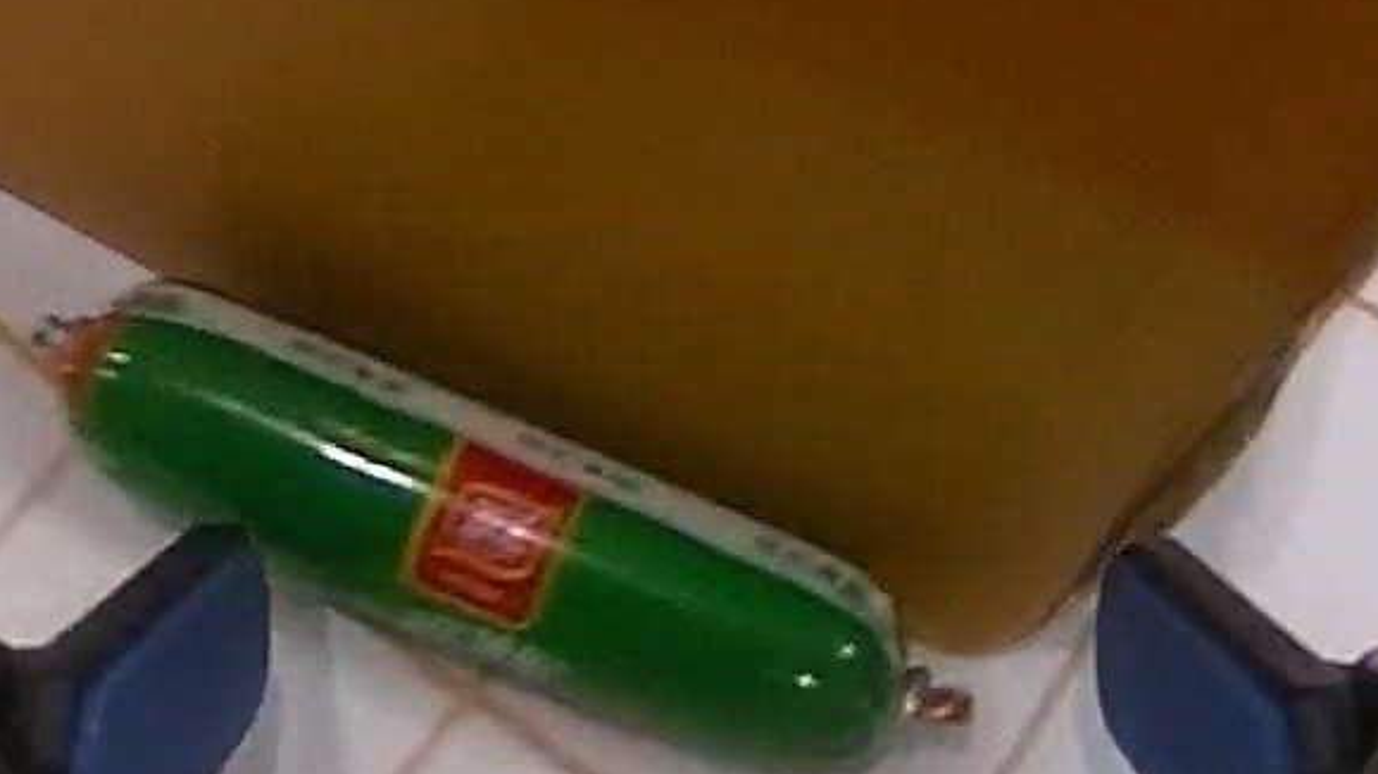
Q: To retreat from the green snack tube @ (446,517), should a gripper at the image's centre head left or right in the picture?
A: right
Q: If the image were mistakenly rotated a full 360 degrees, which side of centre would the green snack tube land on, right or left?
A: left
